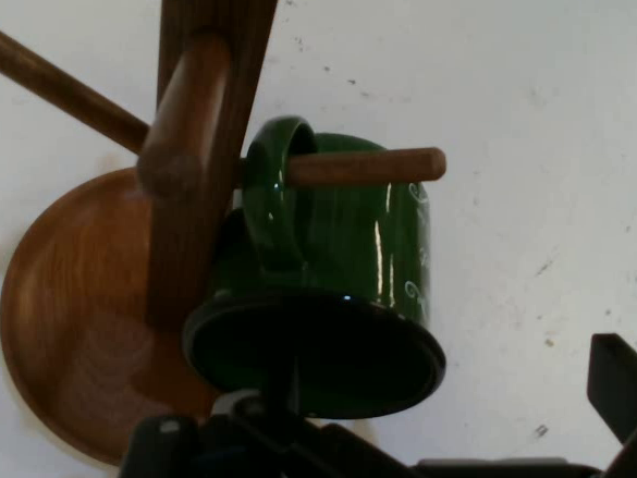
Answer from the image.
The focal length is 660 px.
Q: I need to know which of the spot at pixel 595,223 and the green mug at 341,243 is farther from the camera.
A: spot at pixel 595,223
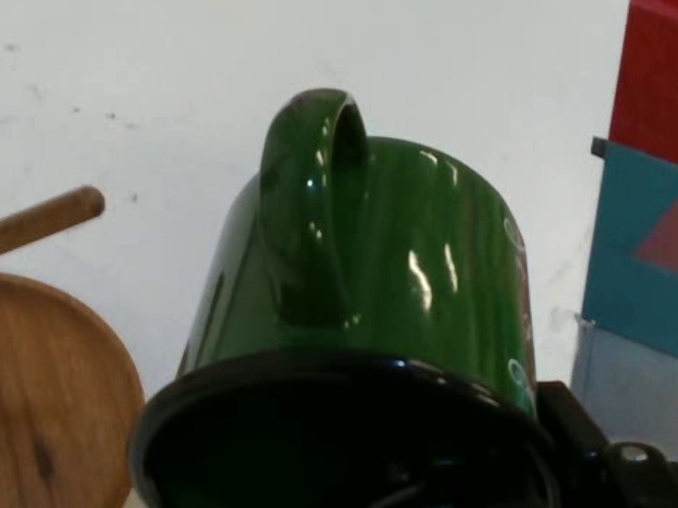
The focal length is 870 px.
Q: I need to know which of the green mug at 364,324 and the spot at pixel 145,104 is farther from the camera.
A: spot at pixel 145,104
